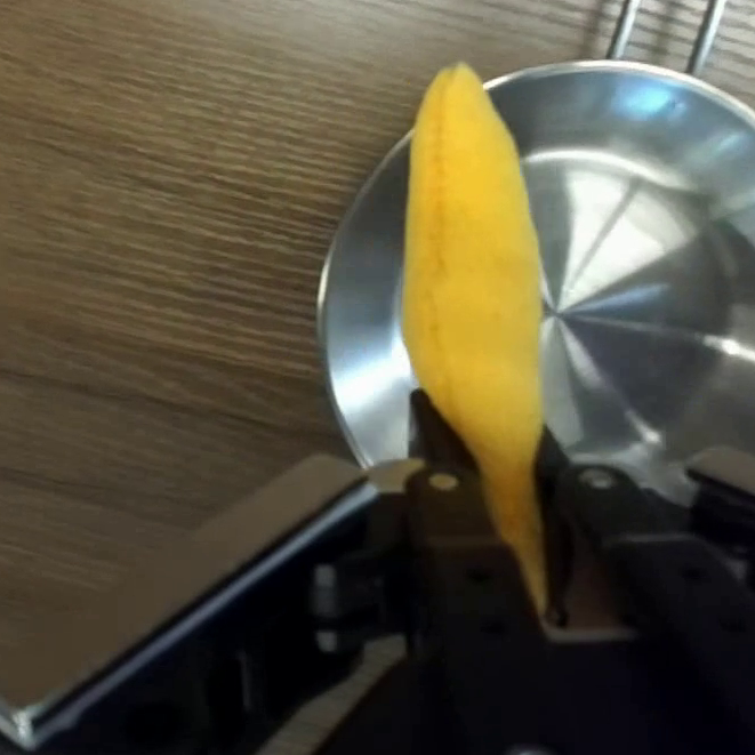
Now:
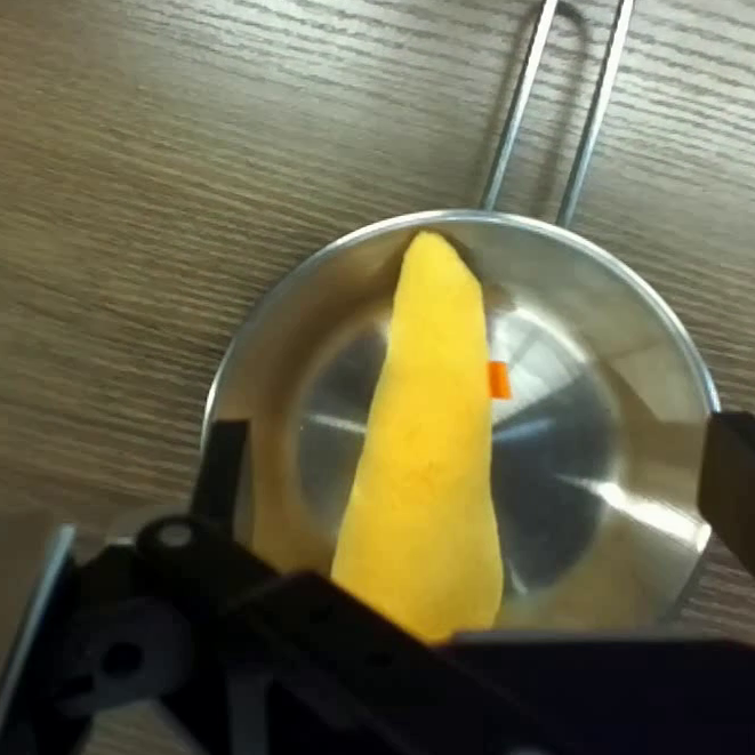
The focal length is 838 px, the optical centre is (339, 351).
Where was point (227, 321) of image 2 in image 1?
[336, 189]
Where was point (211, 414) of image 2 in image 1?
[329, 284]
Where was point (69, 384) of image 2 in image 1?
[177, 256]
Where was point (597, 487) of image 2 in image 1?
[708, 347]
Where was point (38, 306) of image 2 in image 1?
[144, 178]
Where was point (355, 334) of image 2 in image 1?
hidden
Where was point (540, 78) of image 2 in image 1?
out of view
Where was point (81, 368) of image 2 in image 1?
[189, 240]
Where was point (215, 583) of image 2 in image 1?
on the gripper
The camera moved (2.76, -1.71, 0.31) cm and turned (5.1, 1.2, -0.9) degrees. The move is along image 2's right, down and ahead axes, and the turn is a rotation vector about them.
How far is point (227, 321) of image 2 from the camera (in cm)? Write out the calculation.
Same point in image 1: (336, 189)
Lens distortion: small
Corrected for the turn = (336, 189) rotated by (-5.1, -1.2, 0.9) degrees = (321, 265)
Parallax in x = 321 - 227 = 94 px
Pixels from centre = 321 - 339 = -18 px
Depth = (focal length * move right - pixels from centre * move ahead) / parallax = (838 * 2.76 - (-18) * 0.31) / 94 = (2312.88 - (-5.58)) / 94 = 2318.46 / 94 = 24.7 cm
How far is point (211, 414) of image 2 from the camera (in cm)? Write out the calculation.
Same point in image 1: (329, 284)
Lens distortion: small
Corrected for the turn = (329, 284) rotated by (-5.1, -1.2, 0.9) degrees = (312, 358)
Parallax in x = 312 - 211 = 101 px
Pixels from centre = 312 - 339 = -27 px
Depth = (focal length * move right - pixels from centre * move ahead) / parallax = (838 * 2.76 - (-27) * 0.31) / 101 = (2312.88 - (-8.37)) / 101 = 2321.25 / 101 = 23.0 cm
